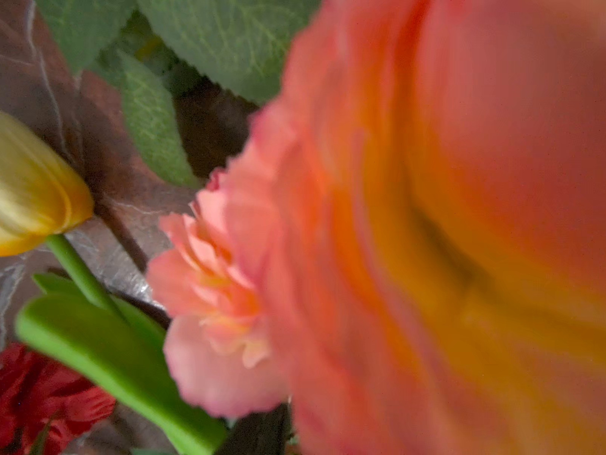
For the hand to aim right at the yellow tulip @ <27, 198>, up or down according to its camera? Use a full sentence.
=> To line up on the yellow tulip @ <27, 198>, the camera view shows the gripper should go up.
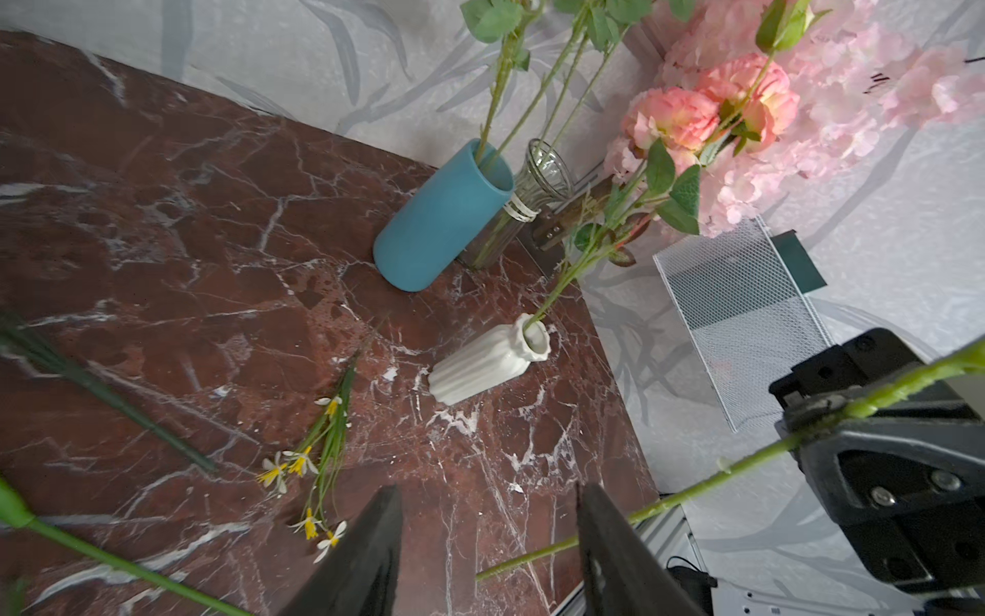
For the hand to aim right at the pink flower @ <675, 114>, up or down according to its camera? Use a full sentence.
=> To line up on the pink flower @ <675, 114>, the camera view shows the gripper should go up.
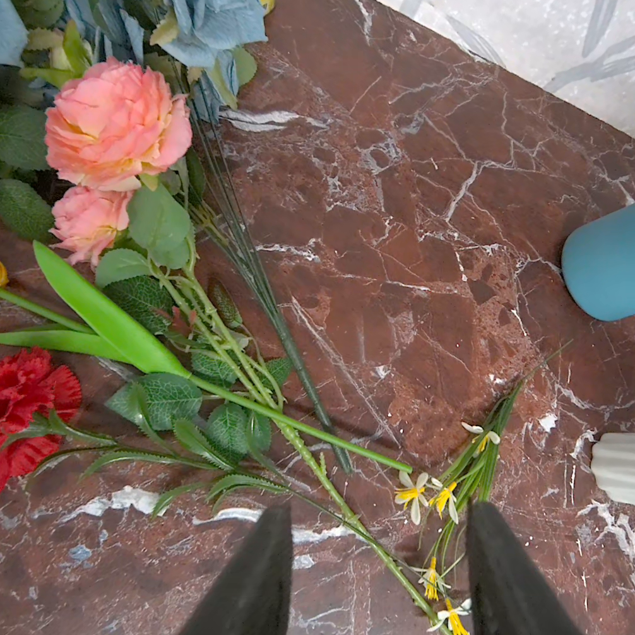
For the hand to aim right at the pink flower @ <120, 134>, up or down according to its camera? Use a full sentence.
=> To line up on the pink flower @ <120, 134>, the camera view shows the gripper should go up.
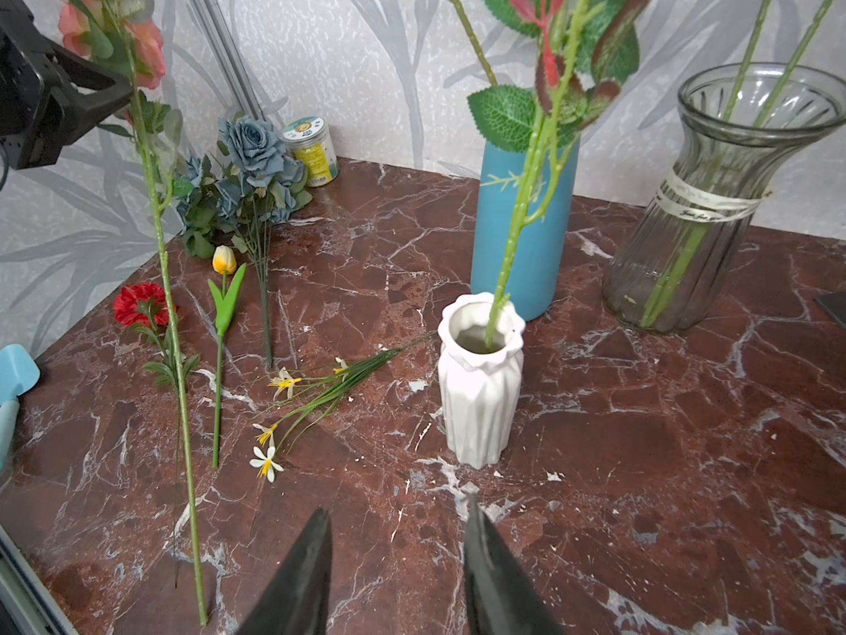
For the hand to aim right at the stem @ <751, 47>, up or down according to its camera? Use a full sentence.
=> To line up on the stem @ <751, 47>, the camera view shows the gripper should go up.
